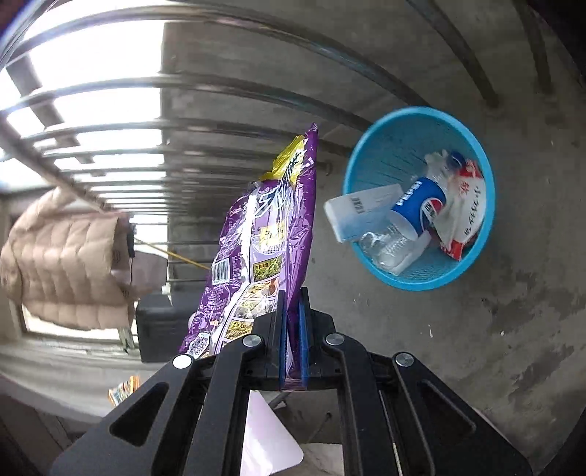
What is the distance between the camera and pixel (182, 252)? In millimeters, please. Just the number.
1706

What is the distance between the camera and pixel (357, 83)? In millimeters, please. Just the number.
445

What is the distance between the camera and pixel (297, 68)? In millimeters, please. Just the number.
408

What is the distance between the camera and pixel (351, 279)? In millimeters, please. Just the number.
684

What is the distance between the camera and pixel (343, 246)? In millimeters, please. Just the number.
715

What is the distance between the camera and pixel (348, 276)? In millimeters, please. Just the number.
694

